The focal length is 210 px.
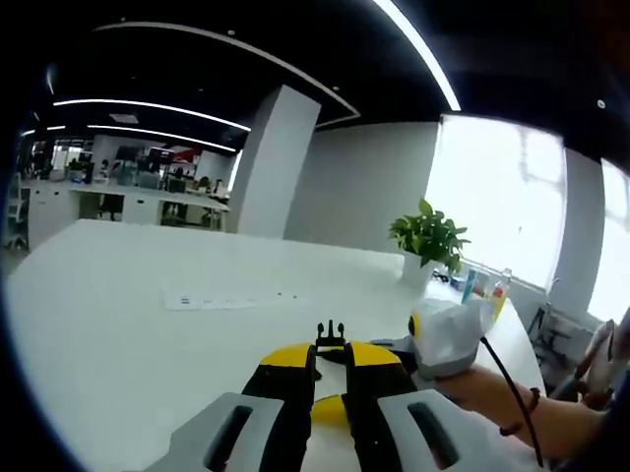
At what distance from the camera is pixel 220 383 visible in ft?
0.525

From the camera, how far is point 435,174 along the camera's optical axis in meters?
2.202

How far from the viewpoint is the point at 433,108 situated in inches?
85.51

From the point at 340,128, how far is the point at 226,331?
158.01 inches

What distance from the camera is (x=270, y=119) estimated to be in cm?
226.1

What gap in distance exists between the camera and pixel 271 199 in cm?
254.1

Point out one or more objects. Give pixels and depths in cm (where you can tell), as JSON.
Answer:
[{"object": "potted plant", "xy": [429, 239], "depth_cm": 77.0}, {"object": "white table", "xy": [108, 314]}, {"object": "dark band", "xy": [511, 428]}]

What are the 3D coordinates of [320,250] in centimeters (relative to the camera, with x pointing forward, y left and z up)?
(105.2, 2.0, -1.7)

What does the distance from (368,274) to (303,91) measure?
3.057 m

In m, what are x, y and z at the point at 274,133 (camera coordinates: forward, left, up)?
(2.358, 0.652, 1.475)

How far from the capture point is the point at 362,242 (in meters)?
2.907

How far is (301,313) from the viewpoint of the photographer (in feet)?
1.237

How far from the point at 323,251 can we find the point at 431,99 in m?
2.686

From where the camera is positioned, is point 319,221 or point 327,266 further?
point 319,221

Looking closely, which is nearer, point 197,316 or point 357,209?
point 197,316

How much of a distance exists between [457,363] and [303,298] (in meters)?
0.342

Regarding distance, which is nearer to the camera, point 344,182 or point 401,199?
point 401,199

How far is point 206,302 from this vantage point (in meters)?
0.298
